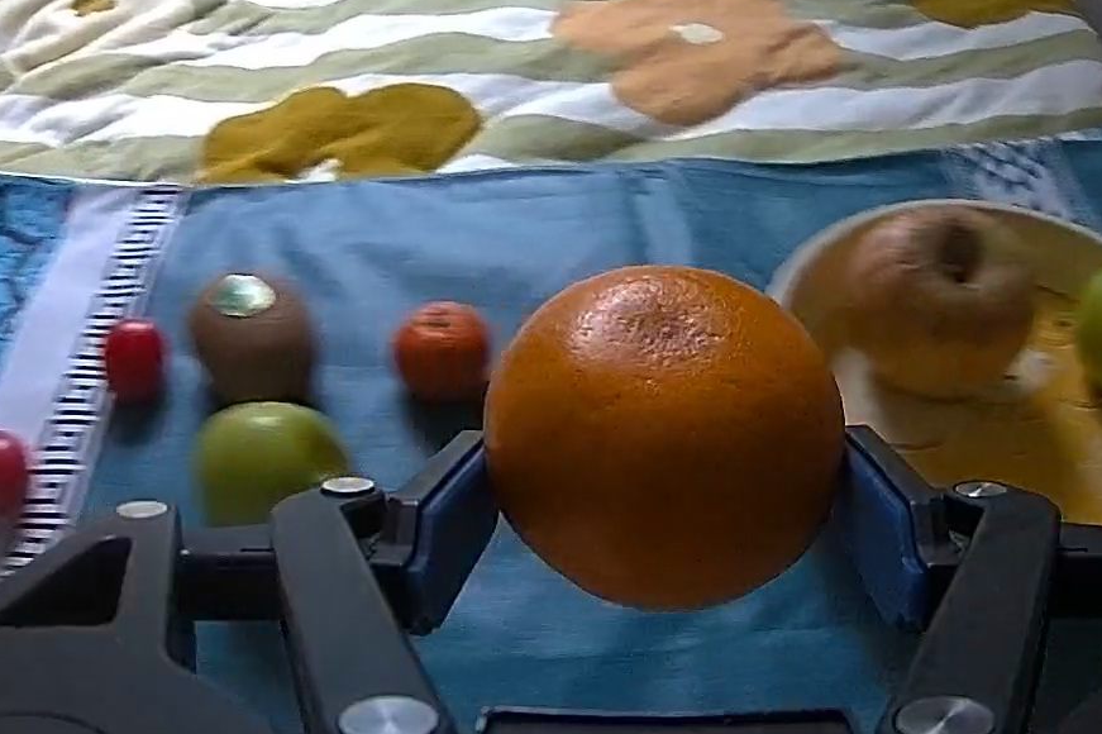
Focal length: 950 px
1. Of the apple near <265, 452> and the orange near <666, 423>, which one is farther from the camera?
Depth comparison of the orange near <666, 423> and the apple near <265, 452>: the farther is the apple.
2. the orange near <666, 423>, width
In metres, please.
Width-wise, the orange near <666, 423> comes in at 0.051 metres.
